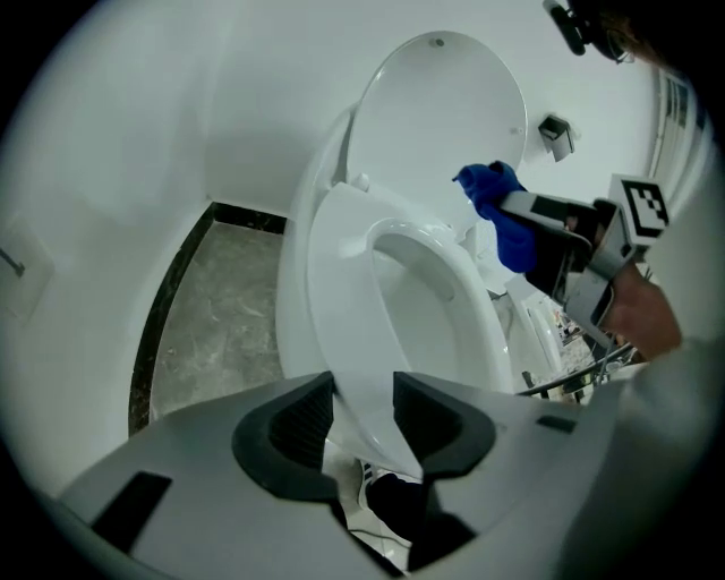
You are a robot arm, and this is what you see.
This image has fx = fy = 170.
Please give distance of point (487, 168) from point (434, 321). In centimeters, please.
33.3 centimeters.
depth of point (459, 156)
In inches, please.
10.7 inches.
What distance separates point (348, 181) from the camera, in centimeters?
25.8 centimeters.
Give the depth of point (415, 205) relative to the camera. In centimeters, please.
32.8 centimeters.
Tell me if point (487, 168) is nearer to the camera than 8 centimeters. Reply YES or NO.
NO.
